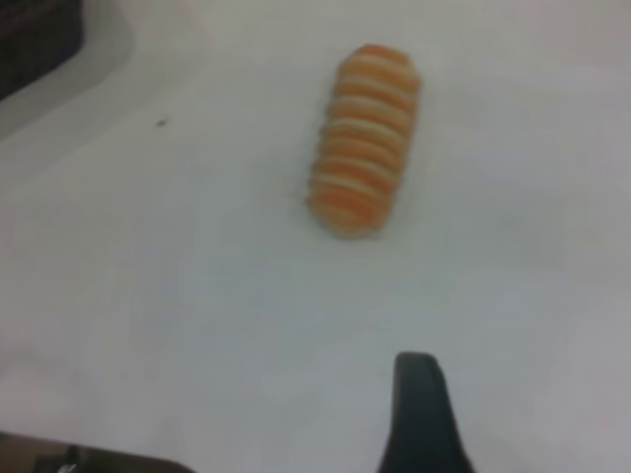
<question>camera to pixel (144, 289) distance pls
(in inches)</question>
<answer>18.0 in</answer>
<question>How much extra distance from the camera does pixel (111, 185) have compared with pixel (215, 461)? (in inches)</question>
<answer>3.2 in</answer>
<question>Give me the range from the camera to pixel (227, 182). (in inches)</question>
<answer>19.0 in</answer>
<question>Would you say pixel (290, 81) or pixel (594, 409) is farther from the camera?</question>
<answer>pixel (290, 81)</answer>
